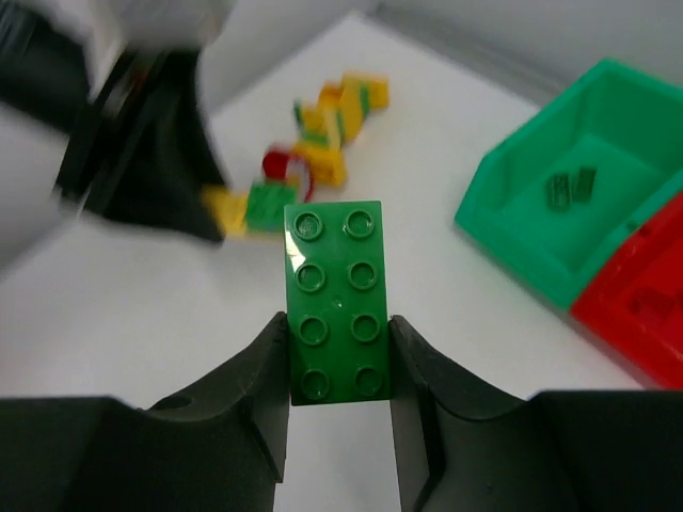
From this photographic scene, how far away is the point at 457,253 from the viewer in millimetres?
392

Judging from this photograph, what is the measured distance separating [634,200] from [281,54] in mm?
577

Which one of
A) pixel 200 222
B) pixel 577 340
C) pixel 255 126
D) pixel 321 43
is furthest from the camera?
pixel 321 43

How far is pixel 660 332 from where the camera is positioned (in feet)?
0.983

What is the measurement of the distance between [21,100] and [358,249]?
7.47 inches

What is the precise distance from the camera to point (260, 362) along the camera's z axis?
0.320 feet

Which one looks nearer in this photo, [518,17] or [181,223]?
[181,223]

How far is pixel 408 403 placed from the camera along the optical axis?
0.095 metres

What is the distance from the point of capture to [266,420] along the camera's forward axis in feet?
0.289

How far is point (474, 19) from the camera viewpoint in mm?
547

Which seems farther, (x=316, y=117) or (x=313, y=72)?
(x=313, y=72)

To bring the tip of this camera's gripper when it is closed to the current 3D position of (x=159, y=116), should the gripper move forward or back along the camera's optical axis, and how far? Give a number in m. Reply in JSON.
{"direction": "forward", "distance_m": 0.055}

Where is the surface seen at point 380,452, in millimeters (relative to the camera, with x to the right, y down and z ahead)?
(26, 152, 327)

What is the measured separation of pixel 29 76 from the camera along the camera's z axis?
0.647ft

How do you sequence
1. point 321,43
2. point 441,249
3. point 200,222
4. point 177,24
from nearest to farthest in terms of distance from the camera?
point 177,24 < point 200,222 < point 441,249 < point 321,43

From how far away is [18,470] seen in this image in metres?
0.031

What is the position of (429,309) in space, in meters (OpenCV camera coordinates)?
(0.073, 0.045, 0.373)

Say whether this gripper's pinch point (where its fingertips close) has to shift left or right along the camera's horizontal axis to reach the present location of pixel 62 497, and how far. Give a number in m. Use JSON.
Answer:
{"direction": "left", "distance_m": 0.019}

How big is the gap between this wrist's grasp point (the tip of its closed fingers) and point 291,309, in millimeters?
25

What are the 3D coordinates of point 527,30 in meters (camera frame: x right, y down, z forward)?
(0.214, -0.271, 0.492)

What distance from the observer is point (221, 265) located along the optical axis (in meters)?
0.468

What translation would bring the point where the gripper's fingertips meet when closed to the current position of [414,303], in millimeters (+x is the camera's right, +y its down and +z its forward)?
(63, 17, 231)

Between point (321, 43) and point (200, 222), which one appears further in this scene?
point (321, 43)

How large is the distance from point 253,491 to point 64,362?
496 millimetres

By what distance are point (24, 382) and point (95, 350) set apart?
95 mm

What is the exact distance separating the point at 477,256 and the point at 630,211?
0.134m

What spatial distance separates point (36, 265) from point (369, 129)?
482 millimetres
